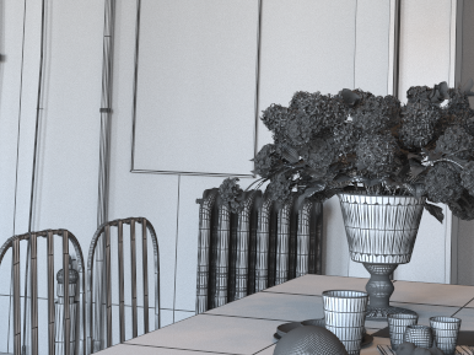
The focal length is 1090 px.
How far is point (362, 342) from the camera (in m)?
2.538
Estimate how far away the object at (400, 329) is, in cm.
242.9
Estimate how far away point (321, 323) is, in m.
2.543
